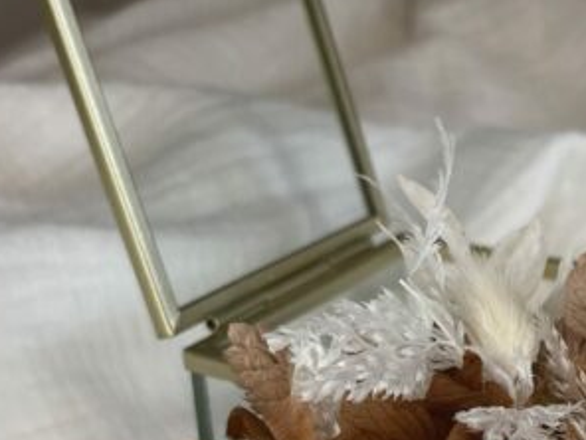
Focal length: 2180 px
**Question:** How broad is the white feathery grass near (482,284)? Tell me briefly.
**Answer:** My estimate is 1.8 centimeters.

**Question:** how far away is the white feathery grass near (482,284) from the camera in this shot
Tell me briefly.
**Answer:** About 34.3 centimeters.

